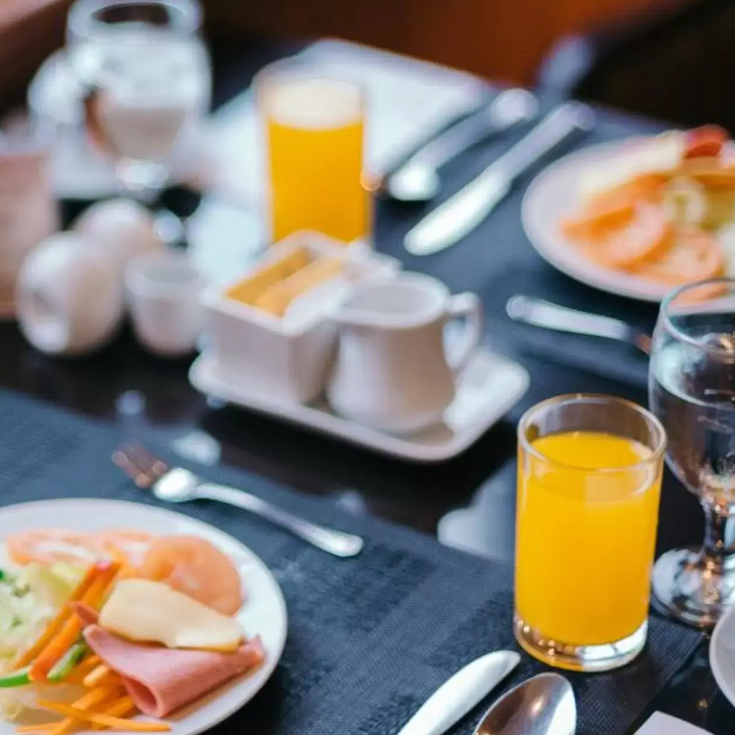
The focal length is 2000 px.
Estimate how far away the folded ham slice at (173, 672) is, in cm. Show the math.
Edge pixels: (84, 639), (264, 656)
Actual size across the line of sight: about 9.6 cm
Size in the image = sqrt((264 - 84)^2 + (656 - 639)^2) = 181 px
Distance = focal length * actual size / size in the image = 2000 * 9.6 / 181 = 106.1 cm
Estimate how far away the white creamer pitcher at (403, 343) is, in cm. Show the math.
Edge pixels: (403, 271), (403, 435)
Actual size across the line of sight: about 10.6 cm
Size in the image = 435 - 271 = 164 px
Distance = focal length * actual size / size in the image = 2000 * 10.6 / 164 = 129.3 cm
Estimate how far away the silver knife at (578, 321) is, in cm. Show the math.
Edge pixels: (506, 305), (651, 342)
Actual size across the line of sight: about 10.9 cm
Size in the image = sqrt((651 - 506)^2 + (342 - 305)^2) = 150 px
Distance = focal length * actual size / size in the image = 2000 * 10.9 / 150 = 145.3 cm
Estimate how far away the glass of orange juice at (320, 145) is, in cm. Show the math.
Edge pixels: (310, 71), (319, 234)
Actual size across the line of sight: about 12.5 cm
Size in the image = sqrt((319 - 310)^2 + (234 - 71)^2) = 163 px
Distance = focal length * actual size / size in the image = 2000 * 12.5 / 163 = 153.4 cm
